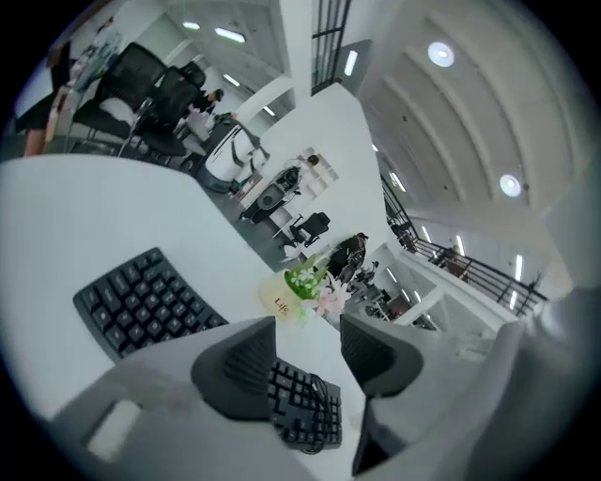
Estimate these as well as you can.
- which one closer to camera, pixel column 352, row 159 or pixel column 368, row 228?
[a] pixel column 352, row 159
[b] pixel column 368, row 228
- [a] pixel column 352, row 159
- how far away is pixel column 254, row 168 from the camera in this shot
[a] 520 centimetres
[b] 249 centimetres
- [b] 249 centimetres
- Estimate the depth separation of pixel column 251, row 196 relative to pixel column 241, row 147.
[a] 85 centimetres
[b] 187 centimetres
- [a] 85 centimetres
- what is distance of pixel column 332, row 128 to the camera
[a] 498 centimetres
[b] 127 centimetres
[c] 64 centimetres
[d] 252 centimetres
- [d] 252 centimetres
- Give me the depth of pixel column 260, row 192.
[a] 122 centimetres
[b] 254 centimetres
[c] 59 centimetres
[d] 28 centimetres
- [b] 254 centimetres
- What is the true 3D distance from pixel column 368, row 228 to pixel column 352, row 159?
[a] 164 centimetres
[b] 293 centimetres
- [a] 164 centimetres
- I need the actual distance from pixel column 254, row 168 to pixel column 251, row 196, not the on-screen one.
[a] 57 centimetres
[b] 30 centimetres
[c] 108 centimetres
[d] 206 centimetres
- [a] 57 centimetres
